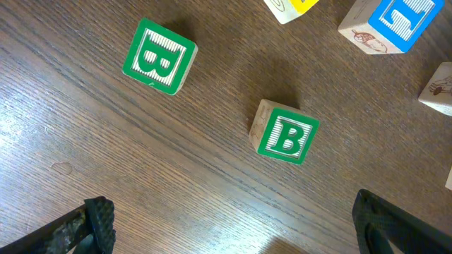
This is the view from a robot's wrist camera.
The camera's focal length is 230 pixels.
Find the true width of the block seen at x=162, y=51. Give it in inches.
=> Approx. 1.2 inches
